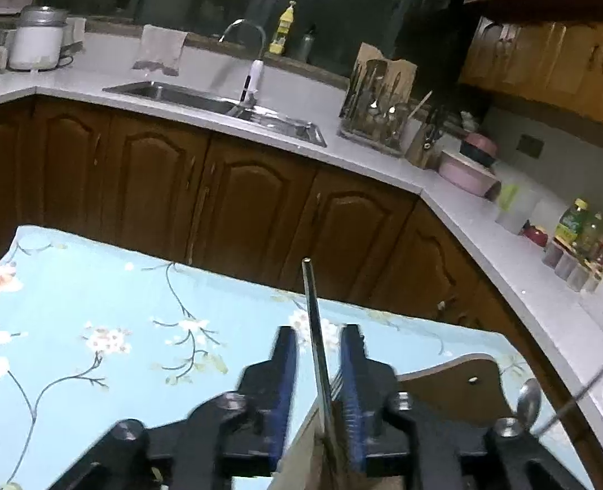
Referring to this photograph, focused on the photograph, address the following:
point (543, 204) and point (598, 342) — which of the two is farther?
point (543, 204)

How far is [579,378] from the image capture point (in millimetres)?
395

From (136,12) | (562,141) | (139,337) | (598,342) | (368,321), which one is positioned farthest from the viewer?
(136,12)

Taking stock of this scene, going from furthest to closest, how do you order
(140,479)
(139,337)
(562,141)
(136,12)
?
(136,12) → (562,141) → (139,337) → (140,479)

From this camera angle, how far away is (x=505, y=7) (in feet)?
3.517

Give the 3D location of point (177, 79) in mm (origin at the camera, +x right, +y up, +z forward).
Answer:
(-581, 765, 1416)

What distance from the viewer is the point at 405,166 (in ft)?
4.548

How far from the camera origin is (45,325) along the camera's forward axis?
0.899ft

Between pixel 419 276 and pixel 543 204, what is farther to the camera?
pixel 543 204

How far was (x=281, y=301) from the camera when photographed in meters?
0.443

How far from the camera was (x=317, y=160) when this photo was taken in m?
1.086

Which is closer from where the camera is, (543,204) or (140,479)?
(140,479)

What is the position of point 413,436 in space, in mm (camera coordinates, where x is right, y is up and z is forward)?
(26, -45, 70)

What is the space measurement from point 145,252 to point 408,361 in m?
1.090

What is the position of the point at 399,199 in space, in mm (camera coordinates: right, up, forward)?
(334, 156, 1158)

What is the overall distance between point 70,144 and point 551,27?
1.809 m

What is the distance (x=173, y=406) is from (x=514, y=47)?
5.298ft

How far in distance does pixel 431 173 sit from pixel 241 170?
0.889 metres

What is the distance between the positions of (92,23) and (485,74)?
6.220 ft

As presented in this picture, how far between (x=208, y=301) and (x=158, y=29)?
1475 mm

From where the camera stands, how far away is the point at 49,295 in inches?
12.05

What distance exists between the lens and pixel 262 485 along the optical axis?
228 millimetres

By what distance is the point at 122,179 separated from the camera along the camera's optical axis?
1.073 metres
